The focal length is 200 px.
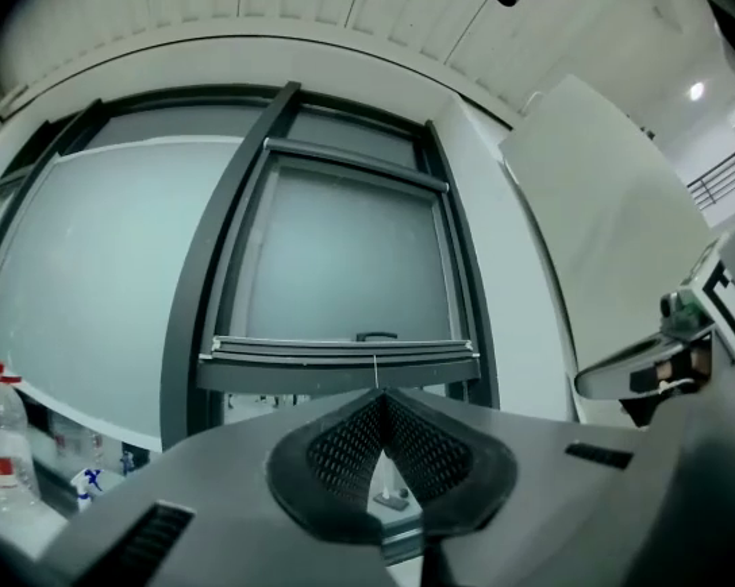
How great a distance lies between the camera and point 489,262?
0.685m

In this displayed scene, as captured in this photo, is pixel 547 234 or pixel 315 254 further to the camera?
pixel 315 254

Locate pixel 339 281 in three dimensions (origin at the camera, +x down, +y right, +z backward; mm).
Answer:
(-41, -93, -678)

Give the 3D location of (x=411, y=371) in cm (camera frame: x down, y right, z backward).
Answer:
(23.3, 12.8, -57.2)

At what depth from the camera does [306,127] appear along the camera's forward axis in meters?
0.989

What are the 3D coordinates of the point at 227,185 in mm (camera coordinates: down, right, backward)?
(-339, -445, -537)

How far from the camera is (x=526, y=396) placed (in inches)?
18.66

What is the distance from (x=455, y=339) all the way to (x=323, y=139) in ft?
4.041

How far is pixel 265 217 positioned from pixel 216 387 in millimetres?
557

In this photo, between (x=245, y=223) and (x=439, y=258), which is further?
(x=439, y=258)

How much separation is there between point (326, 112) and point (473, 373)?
163.2 cm

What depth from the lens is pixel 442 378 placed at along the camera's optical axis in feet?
1.940

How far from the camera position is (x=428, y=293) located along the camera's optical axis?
0.767m

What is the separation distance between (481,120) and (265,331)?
1.552 metres

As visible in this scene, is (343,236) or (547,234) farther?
(343,236)

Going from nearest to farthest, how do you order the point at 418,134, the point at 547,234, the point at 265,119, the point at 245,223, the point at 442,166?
the point at 547,234 → the point at 245,223 → the point at 265,119 → the point at 442,166 → the point at 418,134

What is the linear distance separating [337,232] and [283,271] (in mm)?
245

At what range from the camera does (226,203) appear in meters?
0.519

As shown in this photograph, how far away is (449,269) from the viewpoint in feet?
2.579

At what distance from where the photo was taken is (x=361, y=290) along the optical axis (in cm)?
69.0

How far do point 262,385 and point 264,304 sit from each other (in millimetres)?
239

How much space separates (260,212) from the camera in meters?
0.658

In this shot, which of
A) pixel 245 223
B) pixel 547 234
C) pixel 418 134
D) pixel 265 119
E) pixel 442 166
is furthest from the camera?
pixel 418 134
